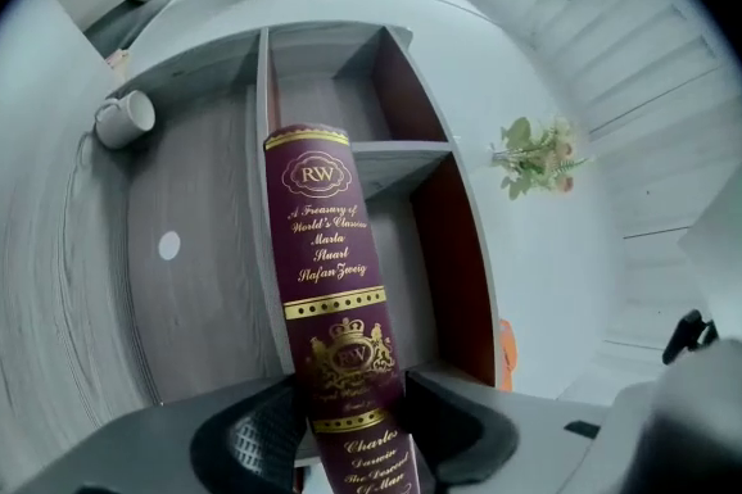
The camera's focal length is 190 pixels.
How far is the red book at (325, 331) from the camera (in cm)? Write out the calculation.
Real span ≈ 4.4 cm
Edge pixels: (289, 339), (388, 319)
Apparent span = √((388 − 289)² + (339 − 319)²) = 101 px
Distance = focal length × real span / apparent span = 190 × 4.4 / 101 = 8.3 cm
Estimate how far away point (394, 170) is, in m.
0.228
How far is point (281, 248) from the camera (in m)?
0.078
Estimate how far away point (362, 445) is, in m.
0.073
